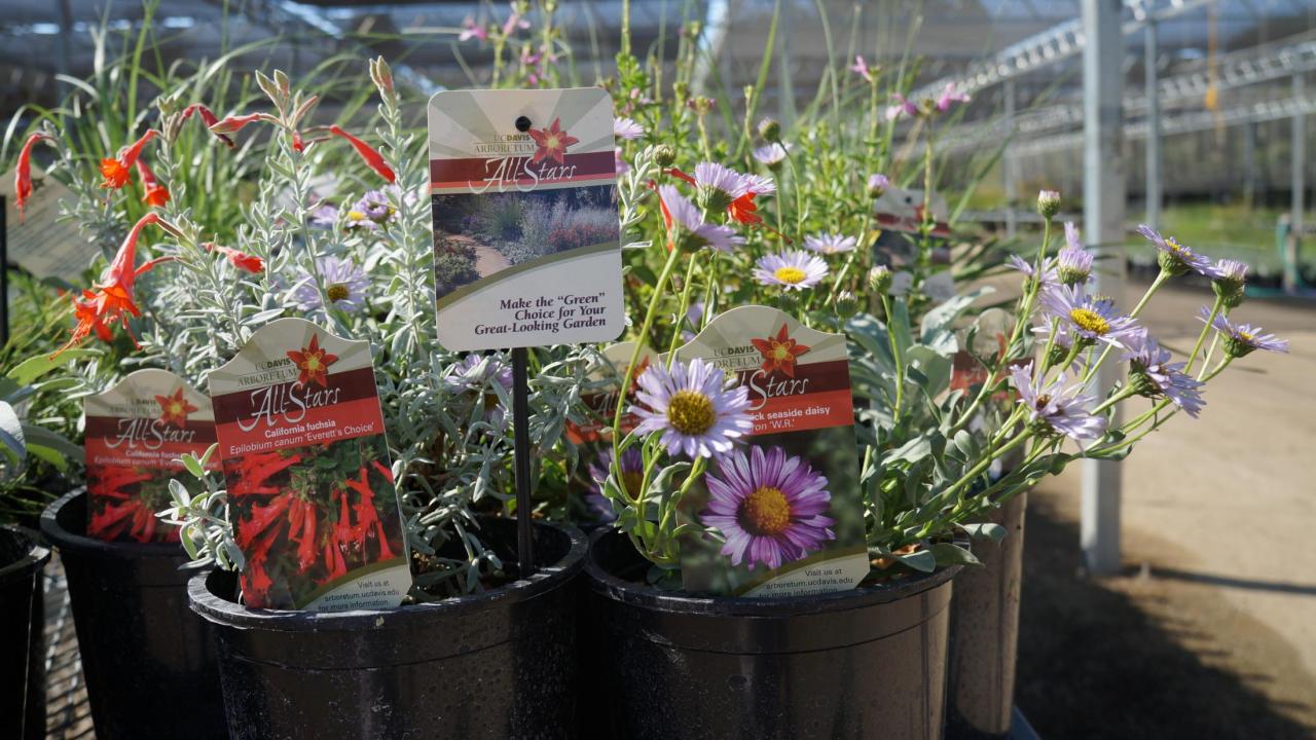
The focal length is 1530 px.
| depth reading for the plant tag at pixel x=308, y=472 | 71.4 cm |
| the pot rim at pixel x=389, y=617 depth estimate | 68.0 cm |
| more distant: the black plastic nursery pot at pixel x=761, y=659 or the point at x=172, y=569 | The point at x=172, y=569 |
| depth at the point at x=165, y=622 | 83.2 cm |
| the point at x=172, y=591 z distance from camera | 82.7 cm |
| measured depth of the point at x=927, y=465 | 76.6 cm |
| spatial distance the pot rim at pixel x=389, y=617 to the plant tag at pixel x=308, y=472 | 8.3 cm |
